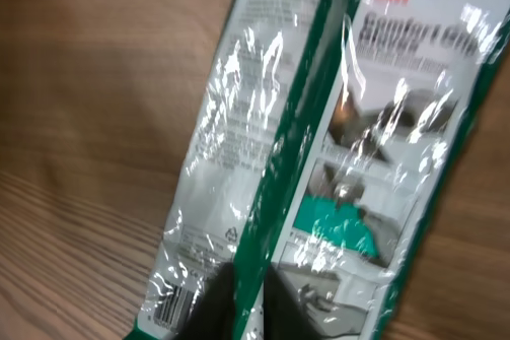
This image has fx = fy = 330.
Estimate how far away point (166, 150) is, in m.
0.224
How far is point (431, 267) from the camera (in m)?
0.156
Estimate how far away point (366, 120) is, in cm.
16.9
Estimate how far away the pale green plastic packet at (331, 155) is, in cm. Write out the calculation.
Actual size: about 14.0 cm
Edges: (200, 114), (439, 190)
Apparent size = sqrt((439 - 200)^2 + (190 - 114)^2) = 251 px
Depth = focal length * actual size / apparent size = 330 * 14.0 / 251 = 18.4 cm
